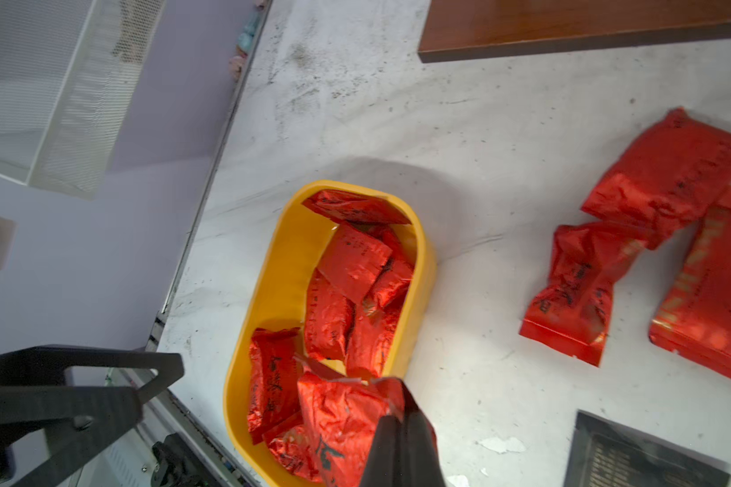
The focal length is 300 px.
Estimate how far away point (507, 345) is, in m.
0.24
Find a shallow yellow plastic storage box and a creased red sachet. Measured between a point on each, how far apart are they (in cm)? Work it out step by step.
Shallow yellow plastic storage box: at (304, 230), depth ≈ 31.5 cm
Creased red sachet: at (594, 250), depth ≈ 20.0 cm
Difference across the image ≈ 23.1 cm
Depth difference = 31.5 - 20.0 = 11.5 cm
Distance = √(difference across the image² + depth difference²) = √(23.1² + 11.5²) = 25.8 cm
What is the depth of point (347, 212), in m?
0.28
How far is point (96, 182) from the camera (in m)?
0.34
